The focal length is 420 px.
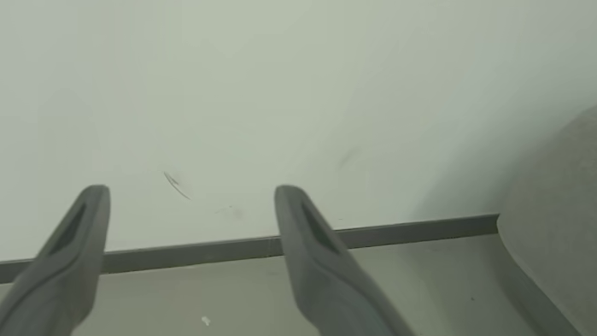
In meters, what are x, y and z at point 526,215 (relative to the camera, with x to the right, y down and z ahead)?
(0.285, 0.059, 0.603)

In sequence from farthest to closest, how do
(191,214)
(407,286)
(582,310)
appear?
(407,286) > (191,214) > (582,310)

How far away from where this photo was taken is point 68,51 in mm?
424

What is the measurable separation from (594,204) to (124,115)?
1.768ft

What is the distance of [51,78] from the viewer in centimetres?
43.6

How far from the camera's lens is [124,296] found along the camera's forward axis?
23.94 inches

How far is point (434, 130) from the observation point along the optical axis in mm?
647

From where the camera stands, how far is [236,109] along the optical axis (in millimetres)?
534

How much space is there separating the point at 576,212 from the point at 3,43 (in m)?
0.669

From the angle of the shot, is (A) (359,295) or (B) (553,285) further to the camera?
(B) (553,285)

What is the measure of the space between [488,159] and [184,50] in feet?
1.635

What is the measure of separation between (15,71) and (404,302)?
0.625 m

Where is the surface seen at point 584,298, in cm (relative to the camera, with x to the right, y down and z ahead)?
(31.1, 14.3, 53.3)

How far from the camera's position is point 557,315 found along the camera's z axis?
0.596 m

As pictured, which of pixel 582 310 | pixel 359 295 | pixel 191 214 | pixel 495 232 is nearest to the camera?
pixel 359 295

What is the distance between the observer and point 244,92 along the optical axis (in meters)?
0.524

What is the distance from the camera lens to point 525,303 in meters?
0.680

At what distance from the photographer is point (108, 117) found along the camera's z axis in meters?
0.489

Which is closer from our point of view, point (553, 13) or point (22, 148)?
point (22, 148)

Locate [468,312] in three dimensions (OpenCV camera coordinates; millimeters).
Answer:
(242, 210, 683)

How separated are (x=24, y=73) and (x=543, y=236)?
65.5 centimetres

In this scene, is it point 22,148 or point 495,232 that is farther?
point 495,232

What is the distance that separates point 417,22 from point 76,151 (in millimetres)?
457
